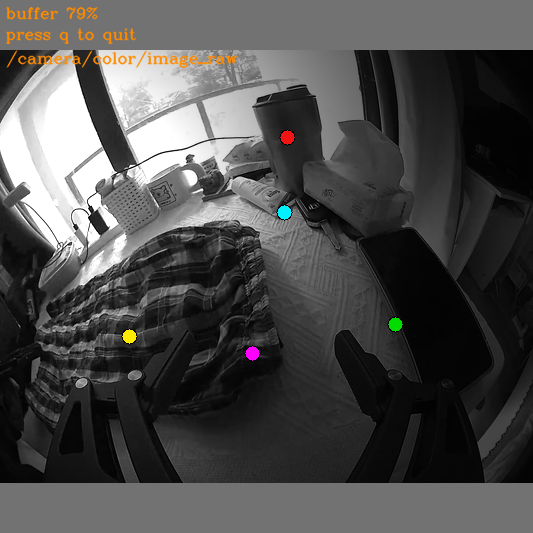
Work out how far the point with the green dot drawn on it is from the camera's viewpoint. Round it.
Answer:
0.12 meters
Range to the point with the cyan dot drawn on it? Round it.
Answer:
0.27 meters
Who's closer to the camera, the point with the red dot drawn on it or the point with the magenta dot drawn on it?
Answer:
The point with the magenta dot drawn on it
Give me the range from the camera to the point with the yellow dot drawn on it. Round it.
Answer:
0.16 meters
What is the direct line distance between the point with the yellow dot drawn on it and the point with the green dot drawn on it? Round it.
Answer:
0.23 meters
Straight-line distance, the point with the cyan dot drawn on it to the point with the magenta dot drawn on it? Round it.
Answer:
0.21 meters
